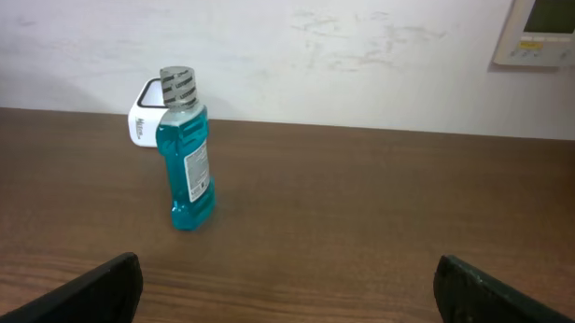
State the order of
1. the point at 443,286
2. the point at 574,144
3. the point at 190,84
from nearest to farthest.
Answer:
the point at 443,286 < the point at 190,84 < the point at 574,144

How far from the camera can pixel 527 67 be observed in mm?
546

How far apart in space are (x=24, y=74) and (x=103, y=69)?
0.175m

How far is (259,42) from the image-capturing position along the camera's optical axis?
556 mm

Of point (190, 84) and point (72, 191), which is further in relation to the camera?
point (72, 191)

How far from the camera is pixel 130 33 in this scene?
56.4 cm

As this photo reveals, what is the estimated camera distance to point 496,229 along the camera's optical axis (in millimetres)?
371

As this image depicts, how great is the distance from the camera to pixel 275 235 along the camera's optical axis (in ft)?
1.139

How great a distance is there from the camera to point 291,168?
47.6cm

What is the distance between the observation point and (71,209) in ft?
1.230

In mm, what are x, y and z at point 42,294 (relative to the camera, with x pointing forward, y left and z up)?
(273, 222, -121)

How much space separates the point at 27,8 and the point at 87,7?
11.6 centimetres

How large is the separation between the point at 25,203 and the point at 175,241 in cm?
21.6

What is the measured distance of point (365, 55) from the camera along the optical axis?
555 millimetres

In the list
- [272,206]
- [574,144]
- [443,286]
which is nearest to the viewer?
[443,286]

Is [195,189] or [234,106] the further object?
[234,106]

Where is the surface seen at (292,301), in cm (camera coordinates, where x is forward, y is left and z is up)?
(27.6, -0.5, -12.8)

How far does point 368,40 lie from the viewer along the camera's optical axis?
1.777ft

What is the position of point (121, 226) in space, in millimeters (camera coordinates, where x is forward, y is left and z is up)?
(353, 194, -76)

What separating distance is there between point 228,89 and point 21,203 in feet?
1.222

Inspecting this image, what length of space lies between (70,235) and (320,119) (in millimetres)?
458

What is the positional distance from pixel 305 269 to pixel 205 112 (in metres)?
0.194

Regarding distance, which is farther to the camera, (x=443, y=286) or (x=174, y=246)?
(x=174, y=246)
